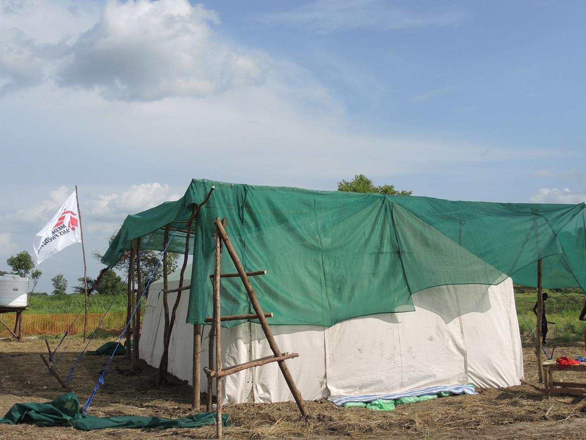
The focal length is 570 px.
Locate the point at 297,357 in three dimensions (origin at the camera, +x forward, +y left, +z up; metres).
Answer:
(8.18, -0.06, -2.00)

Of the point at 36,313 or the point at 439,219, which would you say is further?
the point at 36,313

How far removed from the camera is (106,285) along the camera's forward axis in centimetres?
3328

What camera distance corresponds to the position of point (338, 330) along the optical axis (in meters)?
8.39

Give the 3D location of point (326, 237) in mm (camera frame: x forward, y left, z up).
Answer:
(8633, -521, -266)

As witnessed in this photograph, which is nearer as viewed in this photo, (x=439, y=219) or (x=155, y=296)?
(x=439, y=219)

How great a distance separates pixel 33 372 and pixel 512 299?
942 cm

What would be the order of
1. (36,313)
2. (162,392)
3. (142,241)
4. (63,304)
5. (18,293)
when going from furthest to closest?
(63,304), (36,313), (18,293), (142,241), (162,392)

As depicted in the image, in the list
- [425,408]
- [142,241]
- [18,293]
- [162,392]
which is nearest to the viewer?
[425,408]

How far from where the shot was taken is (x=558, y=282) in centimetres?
1003

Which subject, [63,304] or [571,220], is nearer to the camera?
[571,220]

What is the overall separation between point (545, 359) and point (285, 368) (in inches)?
309

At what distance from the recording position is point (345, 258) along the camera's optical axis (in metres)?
8.65

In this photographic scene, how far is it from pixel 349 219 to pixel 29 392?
5972mm

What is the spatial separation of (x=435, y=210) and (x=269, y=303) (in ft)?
10.6

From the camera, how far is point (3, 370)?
1179 centimetres

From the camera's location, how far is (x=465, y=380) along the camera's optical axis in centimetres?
894

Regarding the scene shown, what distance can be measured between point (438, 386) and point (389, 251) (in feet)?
7.23

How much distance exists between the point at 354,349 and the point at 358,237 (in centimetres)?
170

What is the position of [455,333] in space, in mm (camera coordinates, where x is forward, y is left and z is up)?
(9004, -2604, -1810)

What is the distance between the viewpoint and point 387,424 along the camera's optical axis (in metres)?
6.90

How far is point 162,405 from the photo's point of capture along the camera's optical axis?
813 cm

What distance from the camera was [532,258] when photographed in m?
9.22
